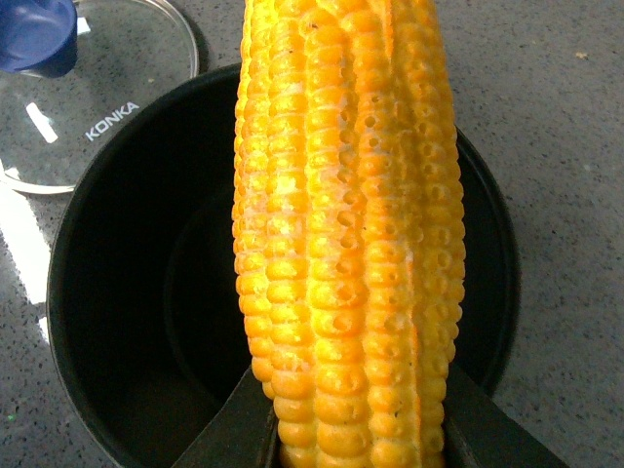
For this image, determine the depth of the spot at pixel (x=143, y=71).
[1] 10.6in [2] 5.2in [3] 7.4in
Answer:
1
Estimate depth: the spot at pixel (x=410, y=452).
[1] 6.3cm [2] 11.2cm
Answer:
1
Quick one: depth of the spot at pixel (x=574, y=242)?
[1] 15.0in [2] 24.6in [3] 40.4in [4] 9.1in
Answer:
4
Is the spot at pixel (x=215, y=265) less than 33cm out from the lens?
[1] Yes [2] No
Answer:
1
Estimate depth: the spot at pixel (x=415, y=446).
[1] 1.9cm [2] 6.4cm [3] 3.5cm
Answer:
2
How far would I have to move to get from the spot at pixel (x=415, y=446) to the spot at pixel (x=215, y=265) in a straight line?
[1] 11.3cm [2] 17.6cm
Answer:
2
